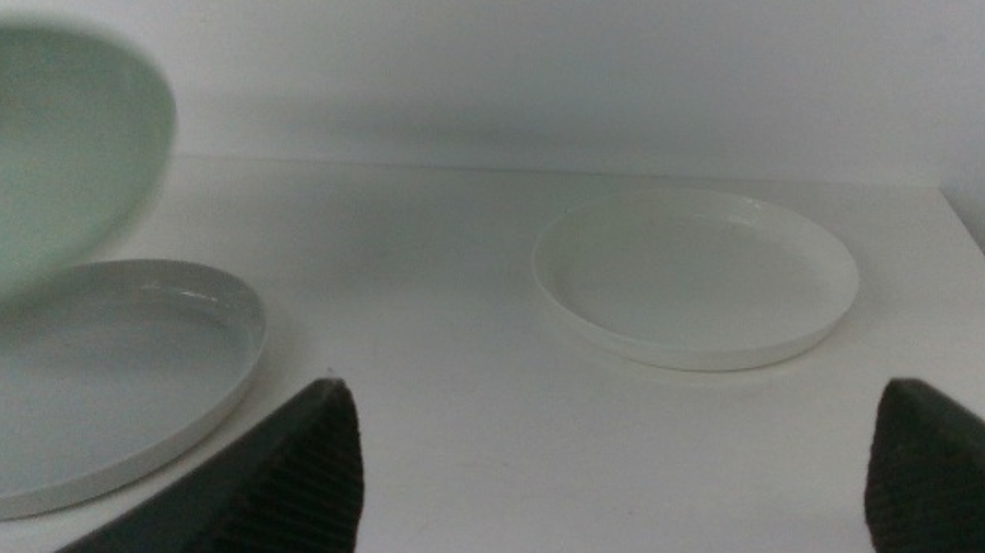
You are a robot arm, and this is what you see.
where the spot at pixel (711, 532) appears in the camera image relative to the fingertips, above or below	below
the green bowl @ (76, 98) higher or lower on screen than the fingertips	higher
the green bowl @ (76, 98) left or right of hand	left
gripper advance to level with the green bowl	29.9 centimeters
